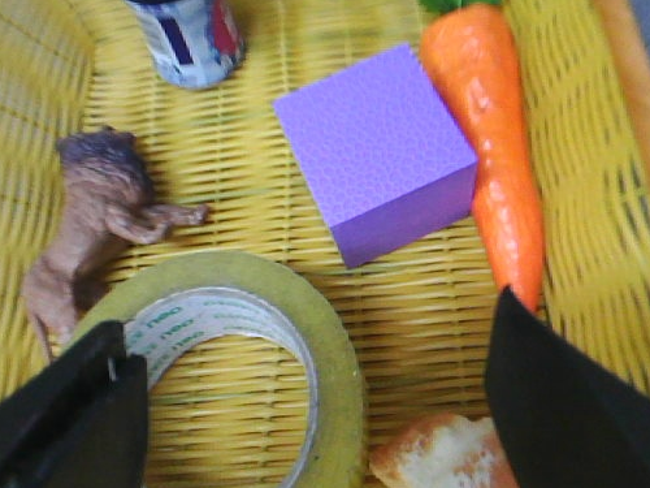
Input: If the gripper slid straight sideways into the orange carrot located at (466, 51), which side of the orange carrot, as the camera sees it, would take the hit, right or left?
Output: left
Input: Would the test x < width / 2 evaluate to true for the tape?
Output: yes
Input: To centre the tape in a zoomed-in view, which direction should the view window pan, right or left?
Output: left
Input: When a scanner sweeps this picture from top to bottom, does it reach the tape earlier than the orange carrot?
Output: no
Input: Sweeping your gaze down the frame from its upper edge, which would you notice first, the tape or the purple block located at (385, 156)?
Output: the purple block
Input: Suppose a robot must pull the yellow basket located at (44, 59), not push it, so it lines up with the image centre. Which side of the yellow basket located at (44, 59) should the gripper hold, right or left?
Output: right
